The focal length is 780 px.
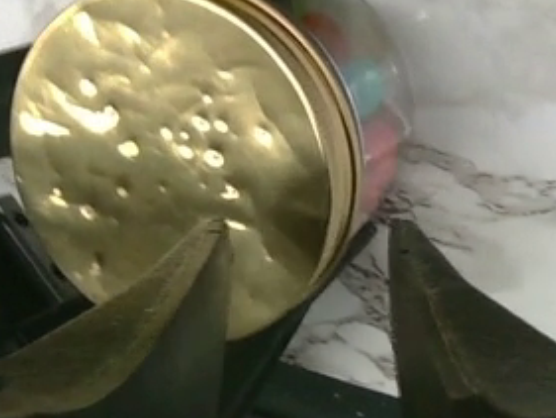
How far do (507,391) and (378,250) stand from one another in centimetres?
16.2

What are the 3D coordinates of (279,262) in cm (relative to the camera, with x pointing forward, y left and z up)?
(16.7, -0.1, -1.1)

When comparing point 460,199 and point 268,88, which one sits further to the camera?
point 460,199

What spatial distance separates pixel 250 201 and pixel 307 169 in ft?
0.05

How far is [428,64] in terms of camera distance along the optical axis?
208 millimetres

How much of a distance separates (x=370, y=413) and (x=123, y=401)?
0.614 ft

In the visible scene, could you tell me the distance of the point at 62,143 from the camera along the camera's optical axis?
180 mm

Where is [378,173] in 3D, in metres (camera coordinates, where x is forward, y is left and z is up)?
(0.192, -0.025, 0.009)

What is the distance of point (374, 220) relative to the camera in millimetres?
229

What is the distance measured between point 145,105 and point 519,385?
0.376ft

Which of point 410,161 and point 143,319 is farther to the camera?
point 410,161

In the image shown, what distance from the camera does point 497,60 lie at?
0.657ft

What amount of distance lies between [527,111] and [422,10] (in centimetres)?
3.9

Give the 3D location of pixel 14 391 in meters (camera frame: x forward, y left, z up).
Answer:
(0.074, 0.024, -0.016)

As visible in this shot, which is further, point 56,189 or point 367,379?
point 367,379

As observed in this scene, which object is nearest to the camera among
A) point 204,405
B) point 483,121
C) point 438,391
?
point 438,391

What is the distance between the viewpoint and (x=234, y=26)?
15.3cm

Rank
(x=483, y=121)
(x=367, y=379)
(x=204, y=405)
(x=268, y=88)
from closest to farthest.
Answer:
(x=204, y=405) < (x=268, y=88) < (x=483, y=121) < (x=367, y=379)

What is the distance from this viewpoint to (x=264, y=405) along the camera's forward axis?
27.3 cm

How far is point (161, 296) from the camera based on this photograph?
0.345ft

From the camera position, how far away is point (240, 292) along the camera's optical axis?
0.17 meters

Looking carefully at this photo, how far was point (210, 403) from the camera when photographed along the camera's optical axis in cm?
12.5

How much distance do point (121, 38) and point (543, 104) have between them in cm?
10.9
